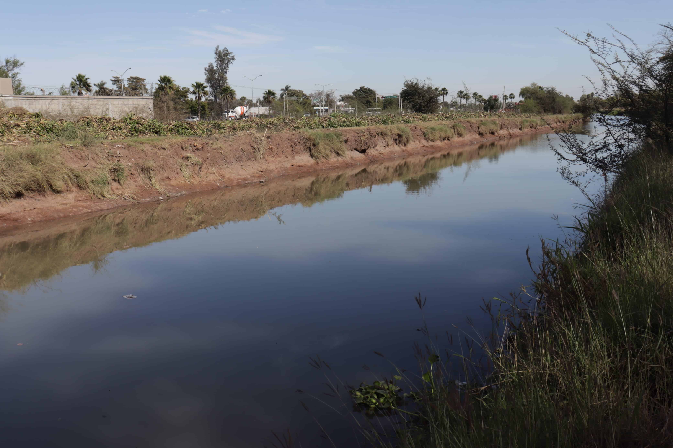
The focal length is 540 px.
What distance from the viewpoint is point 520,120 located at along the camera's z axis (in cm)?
5197

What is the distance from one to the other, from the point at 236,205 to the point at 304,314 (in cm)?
862

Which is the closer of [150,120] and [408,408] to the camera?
[408,408]

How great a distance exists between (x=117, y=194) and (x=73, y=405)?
34.5ft

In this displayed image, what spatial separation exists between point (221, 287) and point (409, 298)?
2711mm

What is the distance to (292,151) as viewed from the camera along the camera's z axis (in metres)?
21.9

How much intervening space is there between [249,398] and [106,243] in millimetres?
7024

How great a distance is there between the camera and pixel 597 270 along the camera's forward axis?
177 inches

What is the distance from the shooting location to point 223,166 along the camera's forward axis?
60.0ft

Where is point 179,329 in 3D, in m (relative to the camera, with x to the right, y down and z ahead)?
(-1.81, 1.22, 6.20)

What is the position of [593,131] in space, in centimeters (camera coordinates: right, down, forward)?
(869, -314, 1812)

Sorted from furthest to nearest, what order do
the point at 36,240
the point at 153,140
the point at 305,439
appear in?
the point at 153,140
the point at 36,240
the point at 305,439

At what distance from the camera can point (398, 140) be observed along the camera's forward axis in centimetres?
2994

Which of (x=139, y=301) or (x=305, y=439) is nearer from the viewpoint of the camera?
(x=305, y=439)

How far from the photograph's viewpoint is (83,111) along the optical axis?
74.8 feet

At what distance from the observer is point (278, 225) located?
1214 cm

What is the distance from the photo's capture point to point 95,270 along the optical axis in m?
8.79

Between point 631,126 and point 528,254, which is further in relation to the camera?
point 631,126

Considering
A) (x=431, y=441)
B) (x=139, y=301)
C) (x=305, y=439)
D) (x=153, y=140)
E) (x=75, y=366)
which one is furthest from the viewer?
(x=153, y=140)

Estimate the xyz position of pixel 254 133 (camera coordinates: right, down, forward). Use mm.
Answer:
(-3183, -3518, 20734)

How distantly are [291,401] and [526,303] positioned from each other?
3174mm

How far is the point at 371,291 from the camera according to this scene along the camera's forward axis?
730 cm

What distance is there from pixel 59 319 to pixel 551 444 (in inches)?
239
